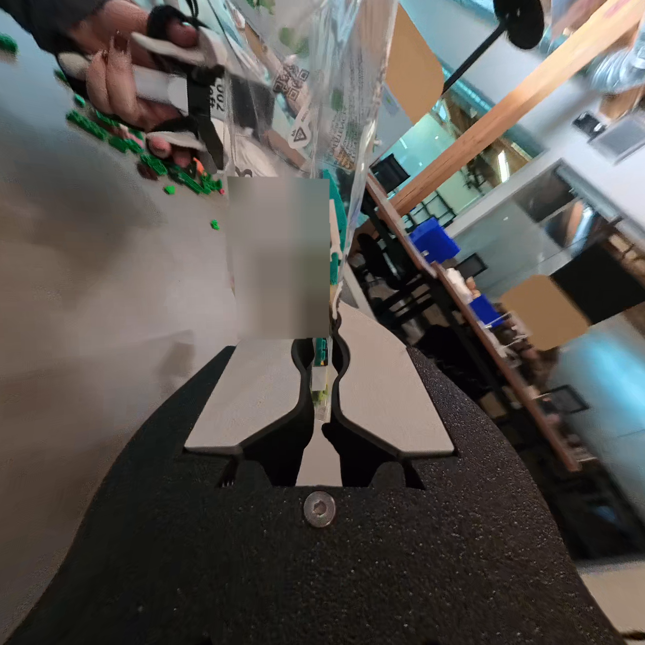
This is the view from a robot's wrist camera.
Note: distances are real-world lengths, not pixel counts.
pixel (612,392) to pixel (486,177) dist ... 3.10 meters.
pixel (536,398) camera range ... 1.53 meters.
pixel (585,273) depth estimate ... 1.20 meters.
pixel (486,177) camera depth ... 3.92 meters.
